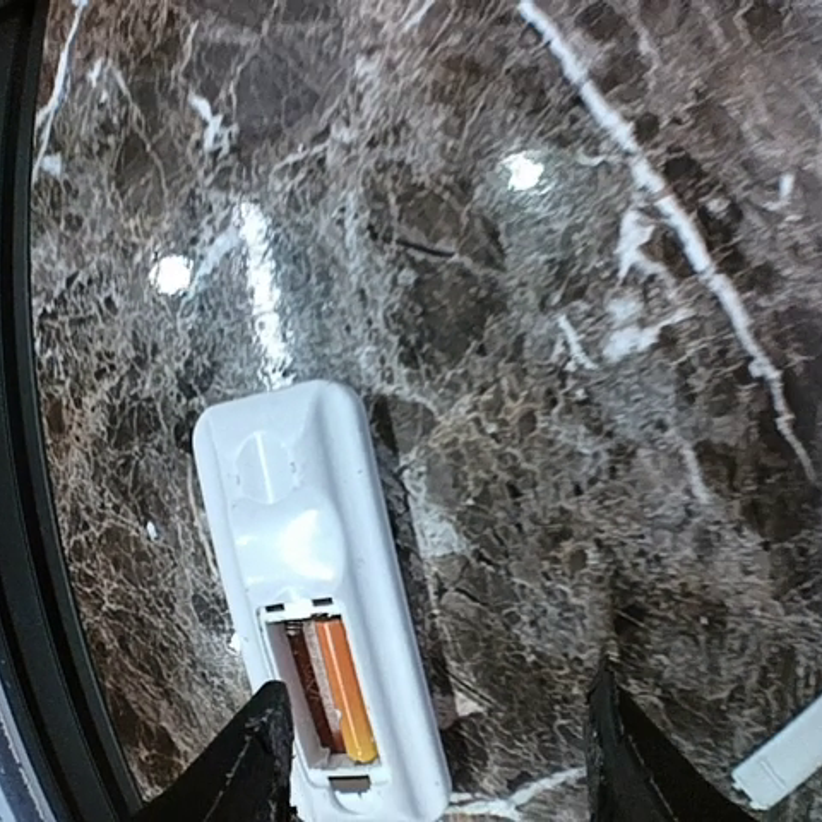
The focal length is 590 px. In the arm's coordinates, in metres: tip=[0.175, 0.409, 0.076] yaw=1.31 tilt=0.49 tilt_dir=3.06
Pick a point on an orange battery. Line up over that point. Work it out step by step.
Orange battery: pixel (358, 737)
Going straight down, the gripper lands at: (461, 608)
Offset right in the image ≈ -0.026 m
Offset up in the image ≈ -0.033 m
Image right, in the arm's axes = (cos(yaw), sin(yaw)) = (cos(1.31), sin(1.31)) = (0.258, 0.966)
Image up, in the arm's axes = (-sin(yaw), cos(yaw)) = (-0.966, 0.258)
Move = offset right × image right + offset up × image up = -0.026 × (0.258, 0.966) + (-0.033) × (-0.966, 0.258) = (0.025, -0.034) m
Goal = tip + move = (0.175, 0.409) + (0.025, -0.034) = (0.200, 0.375) m
Length of the move = √(0.025² + (-0.034)²) = 0.042 m
Already lined up (within 0.02 m)? 0.042 ≥ 0.02, so no
